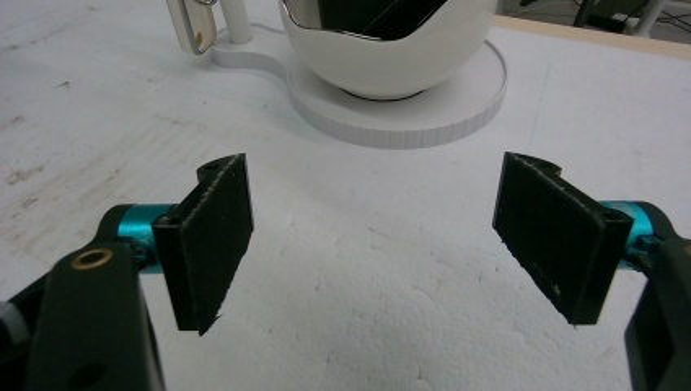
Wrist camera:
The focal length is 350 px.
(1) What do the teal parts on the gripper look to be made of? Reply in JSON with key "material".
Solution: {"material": "metal"}
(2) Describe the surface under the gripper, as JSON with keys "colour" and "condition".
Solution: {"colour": "white", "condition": "scuffed and dented"}
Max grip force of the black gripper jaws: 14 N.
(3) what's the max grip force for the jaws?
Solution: 14 N
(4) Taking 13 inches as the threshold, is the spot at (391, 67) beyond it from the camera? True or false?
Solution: false
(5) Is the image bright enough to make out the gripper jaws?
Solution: Yes, they're clearly visible
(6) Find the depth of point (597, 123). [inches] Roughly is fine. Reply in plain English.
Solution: About 9 inches from the camera.
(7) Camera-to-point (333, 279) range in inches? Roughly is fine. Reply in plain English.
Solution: Close to 7 inches.
